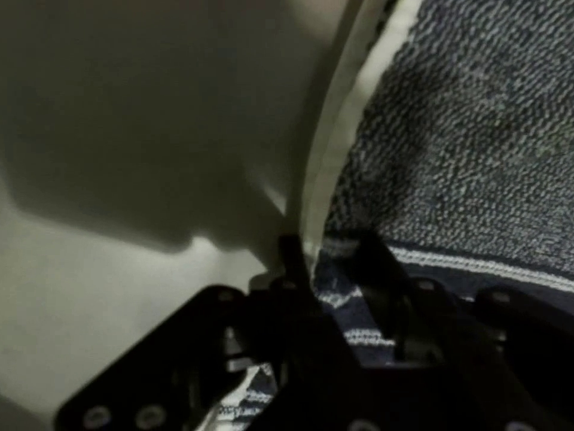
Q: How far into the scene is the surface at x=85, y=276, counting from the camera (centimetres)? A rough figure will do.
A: roughly 15cm
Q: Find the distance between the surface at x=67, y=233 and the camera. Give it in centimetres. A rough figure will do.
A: roughly 14cm
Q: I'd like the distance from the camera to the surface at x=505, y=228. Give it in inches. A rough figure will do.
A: roughly 7in
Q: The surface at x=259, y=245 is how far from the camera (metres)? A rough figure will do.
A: roughly 0.16m
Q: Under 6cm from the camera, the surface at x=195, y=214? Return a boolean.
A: false
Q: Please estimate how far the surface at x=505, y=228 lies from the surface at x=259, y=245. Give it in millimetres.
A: roughly 101mm
